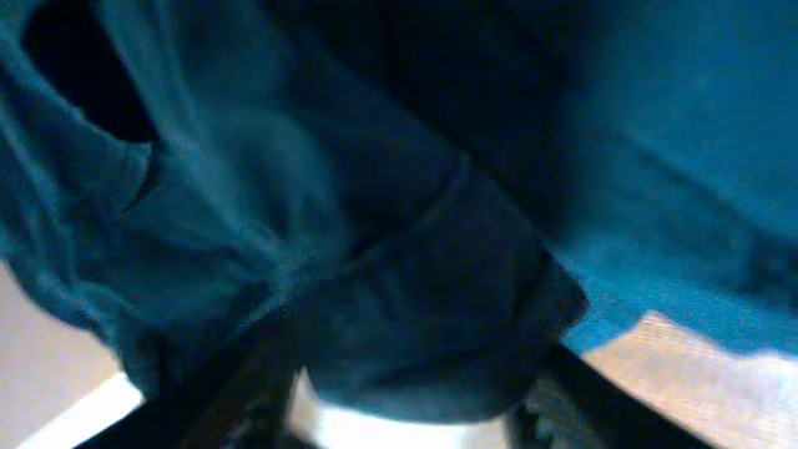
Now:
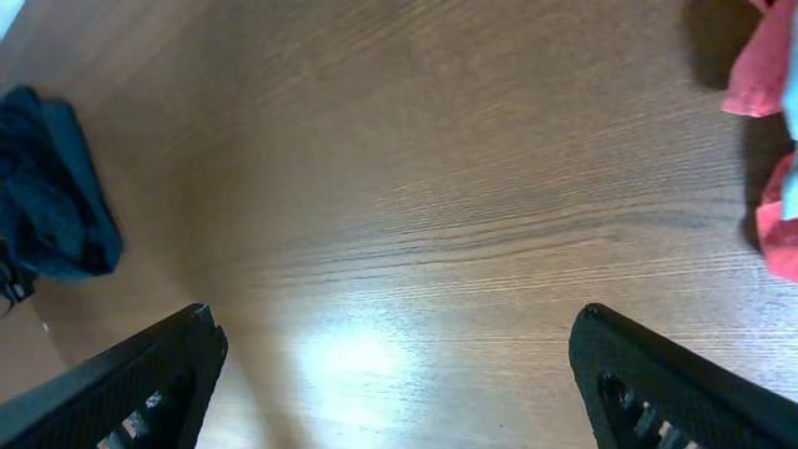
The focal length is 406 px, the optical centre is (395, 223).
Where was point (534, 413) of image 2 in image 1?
out of view
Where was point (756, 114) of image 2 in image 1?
out of view
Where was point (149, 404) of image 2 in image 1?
on the gripper
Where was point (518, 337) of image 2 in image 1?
out of view
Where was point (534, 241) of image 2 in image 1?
out of view
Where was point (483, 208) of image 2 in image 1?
out of view
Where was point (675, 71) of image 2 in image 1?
out of view
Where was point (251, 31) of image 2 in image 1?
out of view
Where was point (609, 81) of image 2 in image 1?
out of view
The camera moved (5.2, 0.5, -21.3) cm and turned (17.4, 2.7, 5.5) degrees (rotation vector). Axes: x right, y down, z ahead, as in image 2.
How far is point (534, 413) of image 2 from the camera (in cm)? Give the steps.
Match in image 1: out of view, so can't triangulate
Depth ~ 33.3 cm
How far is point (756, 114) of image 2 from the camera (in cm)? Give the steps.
Match in image 1: out of view, so can't triangulate
Depth ~ 18.3 cm
